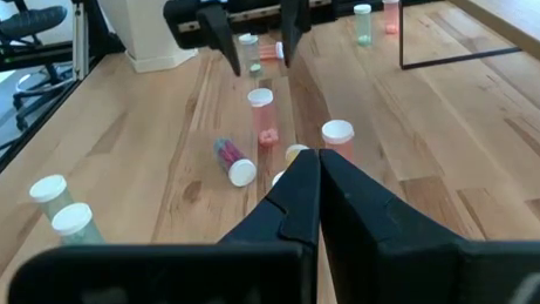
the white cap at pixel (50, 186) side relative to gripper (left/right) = left
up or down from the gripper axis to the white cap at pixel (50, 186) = down
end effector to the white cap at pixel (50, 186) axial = 17.3 centimeters
